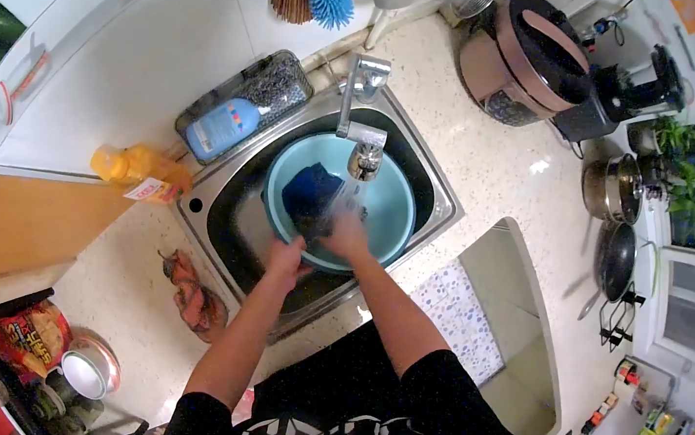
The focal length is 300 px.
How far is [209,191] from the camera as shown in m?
0.601

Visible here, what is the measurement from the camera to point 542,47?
17.51 inches

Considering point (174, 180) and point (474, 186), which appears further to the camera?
point (474, 186)

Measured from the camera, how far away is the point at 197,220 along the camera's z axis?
23.31 inches

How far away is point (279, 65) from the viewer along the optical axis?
438 mm

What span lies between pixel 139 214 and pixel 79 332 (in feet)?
1.330

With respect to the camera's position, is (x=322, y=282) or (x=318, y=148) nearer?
(x=322, y=282)

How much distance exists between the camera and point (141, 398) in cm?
56.4

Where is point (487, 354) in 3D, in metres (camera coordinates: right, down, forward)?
(0.885, 0.810, 1.555)

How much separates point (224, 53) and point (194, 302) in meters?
0.477

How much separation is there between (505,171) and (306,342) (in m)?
0.647

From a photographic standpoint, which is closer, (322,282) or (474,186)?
(322,282)

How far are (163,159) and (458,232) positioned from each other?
0.670m

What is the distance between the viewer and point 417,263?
671mm

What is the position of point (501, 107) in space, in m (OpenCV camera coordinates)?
(0.355, -0.239, 0.581)

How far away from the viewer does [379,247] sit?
72.9cm

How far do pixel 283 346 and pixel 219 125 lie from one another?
48.0 cm

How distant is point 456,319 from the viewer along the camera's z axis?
5.048ft

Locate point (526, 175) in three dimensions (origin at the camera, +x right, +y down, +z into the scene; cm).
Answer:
(49.9, -11.3, 72.2)

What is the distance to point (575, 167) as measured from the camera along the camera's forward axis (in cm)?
73.0

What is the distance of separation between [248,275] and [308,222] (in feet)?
0.793
